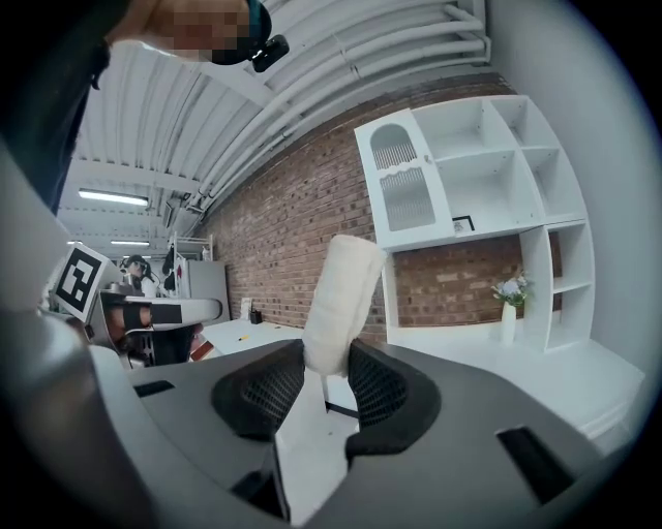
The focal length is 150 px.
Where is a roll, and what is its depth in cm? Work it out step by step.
Position in the image: (342, 290)
Opposite edges: (312, 297), (367, 314)
Apparent span = √((367 - 312)² + (314 - 297)²) = 58 px
Real span ≈ 4.0 cm
Depth = focal length · real span / apparent span = 150 · 4.0 / 58 = 10.3 cm
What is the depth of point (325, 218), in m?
1.142
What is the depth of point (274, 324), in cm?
138.9
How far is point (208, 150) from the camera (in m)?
1.495
